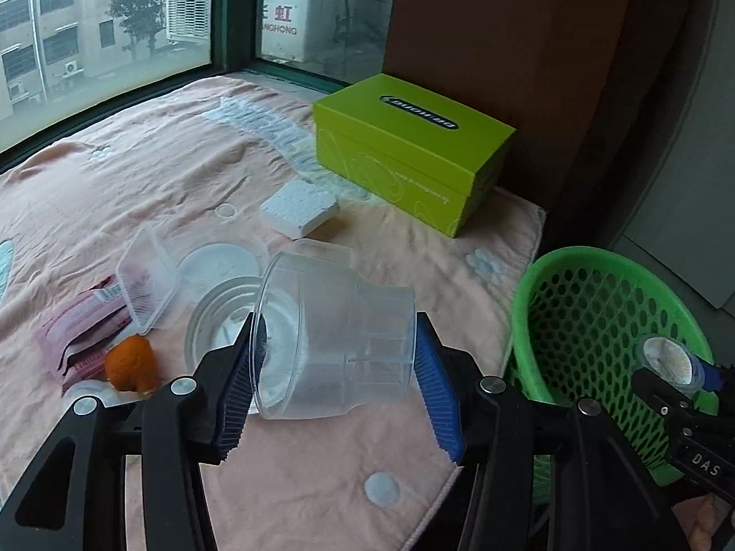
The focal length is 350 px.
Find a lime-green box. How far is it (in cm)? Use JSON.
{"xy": [409, 149], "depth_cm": 33.2}
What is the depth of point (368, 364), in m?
0.104
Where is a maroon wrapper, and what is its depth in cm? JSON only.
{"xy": [80, 329], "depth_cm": 20.8}
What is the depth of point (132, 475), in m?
0.157
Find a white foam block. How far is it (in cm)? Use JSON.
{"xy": [300, 208], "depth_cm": 33.1}
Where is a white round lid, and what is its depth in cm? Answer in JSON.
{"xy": [218, 318], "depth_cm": 23.9}
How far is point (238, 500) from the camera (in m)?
0.161
